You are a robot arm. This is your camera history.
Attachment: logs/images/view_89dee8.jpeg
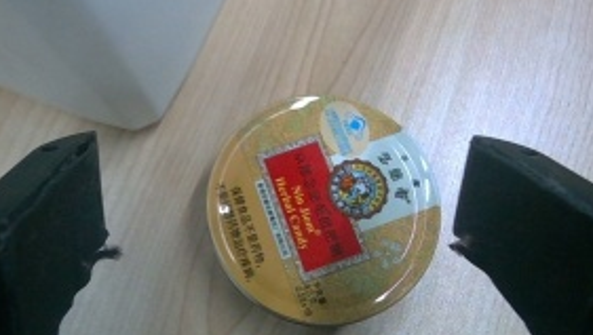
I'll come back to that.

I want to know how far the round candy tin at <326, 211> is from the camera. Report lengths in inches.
Roughly 5.4 inches.
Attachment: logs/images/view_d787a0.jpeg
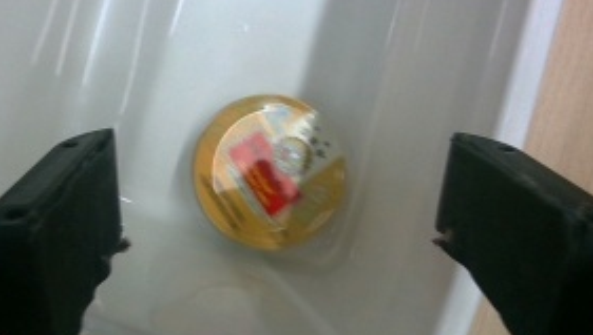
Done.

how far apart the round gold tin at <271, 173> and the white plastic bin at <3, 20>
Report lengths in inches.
Best guess: 5.4 inches.
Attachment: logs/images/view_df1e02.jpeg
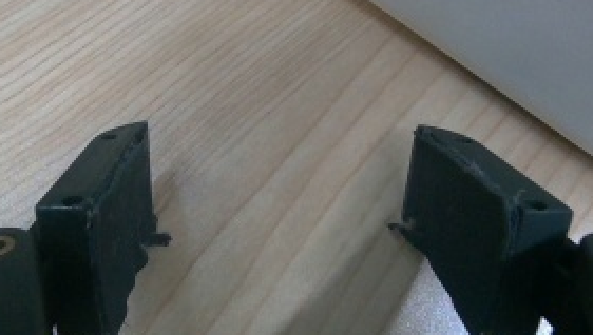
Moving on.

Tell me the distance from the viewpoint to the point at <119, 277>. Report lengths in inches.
I'd say 2.8 inches.
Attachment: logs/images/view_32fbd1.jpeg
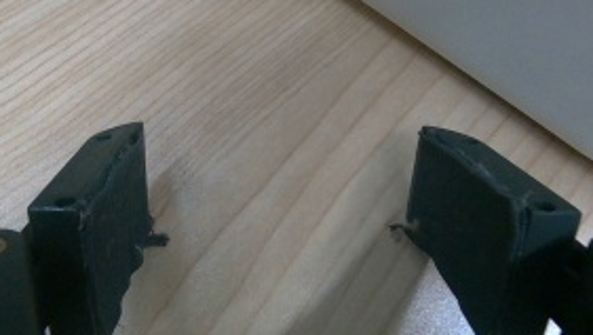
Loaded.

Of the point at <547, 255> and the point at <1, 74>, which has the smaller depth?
The point at <547, 255>, it seems.
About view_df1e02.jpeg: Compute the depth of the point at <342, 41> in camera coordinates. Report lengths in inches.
About 5.0 inches.
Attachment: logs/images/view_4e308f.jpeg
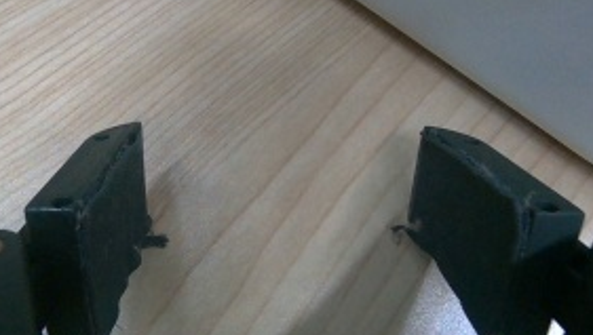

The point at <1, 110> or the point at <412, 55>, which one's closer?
The point at <1, 110>.
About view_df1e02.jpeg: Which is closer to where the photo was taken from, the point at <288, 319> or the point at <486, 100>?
The point at <288, 319> is the nearer one.
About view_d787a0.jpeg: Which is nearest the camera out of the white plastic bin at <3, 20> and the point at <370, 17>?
The white plastic bin at <3, 20> is closest.
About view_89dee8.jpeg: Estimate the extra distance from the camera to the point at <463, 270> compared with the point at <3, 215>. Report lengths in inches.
Depth difference is 3.9 inches.
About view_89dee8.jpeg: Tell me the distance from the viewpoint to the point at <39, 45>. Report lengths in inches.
The camera is 3.8 inches from the point at <39, 45>.
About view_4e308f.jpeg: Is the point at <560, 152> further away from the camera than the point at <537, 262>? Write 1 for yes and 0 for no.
1
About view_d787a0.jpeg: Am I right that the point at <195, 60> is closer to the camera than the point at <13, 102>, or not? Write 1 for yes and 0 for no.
0
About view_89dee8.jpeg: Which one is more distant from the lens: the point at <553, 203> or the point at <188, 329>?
The point at <188, 329> is deeper.
